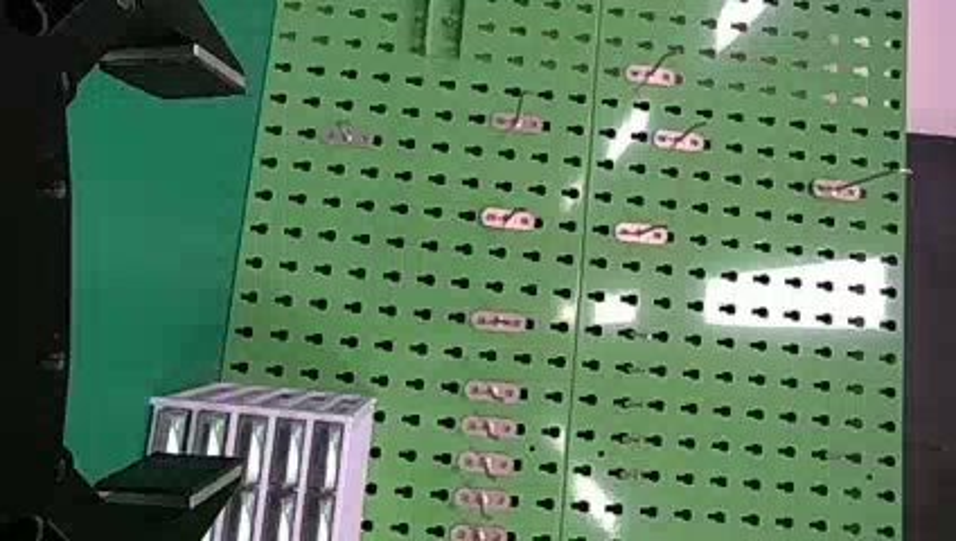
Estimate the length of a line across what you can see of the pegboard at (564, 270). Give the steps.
True size ≈ 98.6 cm
Edges: (240, 270), (900, 270)
Size in the image = 900 - 240 = 660 px
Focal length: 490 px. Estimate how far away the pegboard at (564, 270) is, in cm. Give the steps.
Distance from the camera = focal length × true size / size in the image = 490 × 98.6 / 660 = 73.2 cm
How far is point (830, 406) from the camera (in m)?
0.711
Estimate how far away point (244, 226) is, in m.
0.706
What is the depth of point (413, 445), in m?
0.686
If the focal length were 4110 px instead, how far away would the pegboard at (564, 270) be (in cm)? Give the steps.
Distance from the camera = focal length × true size / size in the image = 4110 × 98.6 / 660 = 614.0 cm
